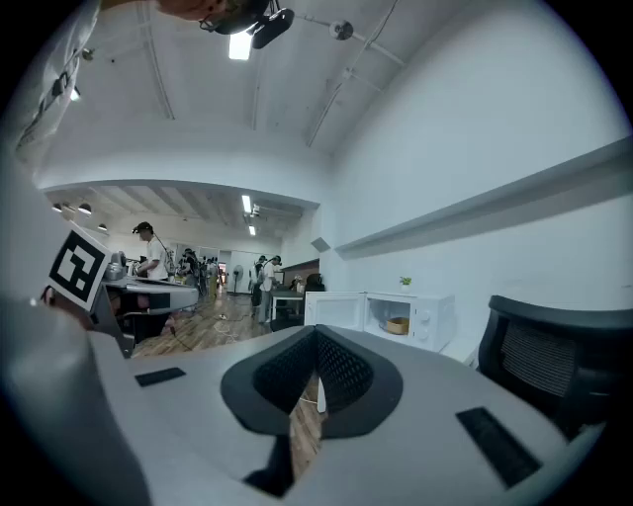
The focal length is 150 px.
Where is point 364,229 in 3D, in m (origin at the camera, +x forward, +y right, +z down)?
(1.377, 0.466, -0.208)

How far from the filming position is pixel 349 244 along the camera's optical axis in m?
1.667

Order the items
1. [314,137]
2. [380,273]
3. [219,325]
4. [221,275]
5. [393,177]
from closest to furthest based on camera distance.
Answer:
[393,177]
[380,273]
[314,137]
[219,325]
[221,275]

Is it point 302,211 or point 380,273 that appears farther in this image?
point 302,211

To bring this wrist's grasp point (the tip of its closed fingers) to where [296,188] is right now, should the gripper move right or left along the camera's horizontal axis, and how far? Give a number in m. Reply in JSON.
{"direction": "left", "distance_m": 0.274}

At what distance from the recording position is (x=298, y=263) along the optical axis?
3928 mm

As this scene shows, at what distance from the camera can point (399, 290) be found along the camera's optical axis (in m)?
1.089

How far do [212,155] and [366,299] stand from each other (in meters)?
2.564

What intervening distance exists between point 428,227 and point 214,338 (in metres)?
3.093

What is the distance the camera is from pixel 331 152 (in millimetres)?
2349

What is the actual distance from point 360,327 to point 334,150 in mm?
2668

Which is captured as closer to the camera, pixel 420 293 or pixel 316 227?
pixel 420 293

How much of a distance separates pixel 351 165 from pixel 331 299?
1703 millimetres

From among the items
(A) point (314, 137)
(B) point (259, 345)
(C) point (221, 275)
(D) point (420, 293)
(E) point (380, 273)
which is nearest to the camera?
(B) point (259, 345)

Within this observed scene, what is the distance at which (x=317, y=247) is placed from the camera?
7.404 feet

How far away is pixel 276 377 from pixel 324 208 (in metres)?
2.140

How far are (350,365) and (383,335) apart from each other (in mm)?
819

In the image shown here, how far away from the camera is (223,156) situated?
171.4 cm

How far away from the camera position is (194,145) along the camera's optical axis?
1566 millimetres

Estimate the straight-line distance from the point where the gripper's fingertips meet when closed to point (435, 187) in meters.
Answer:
1.041

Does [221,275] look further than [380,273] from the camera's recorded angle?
Yes

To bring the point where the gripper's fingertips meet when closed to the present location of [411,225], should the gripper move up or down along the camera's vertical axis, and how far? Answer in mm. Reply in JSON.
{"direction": "up", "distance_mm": 242}

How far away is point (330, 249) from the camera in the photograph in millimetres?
2010

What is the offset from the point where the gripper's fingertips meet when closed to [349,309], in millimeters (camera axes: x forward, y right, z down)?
(708, 202, 283)

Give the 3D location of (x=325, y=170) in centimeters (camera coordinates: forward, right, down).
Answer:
(229.1, 16.9, -134.5)

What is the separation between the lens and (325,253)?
83.44 inches

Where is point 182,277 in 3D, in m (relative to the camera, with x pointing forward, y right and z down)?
(3.152, -3.528, 0.683)
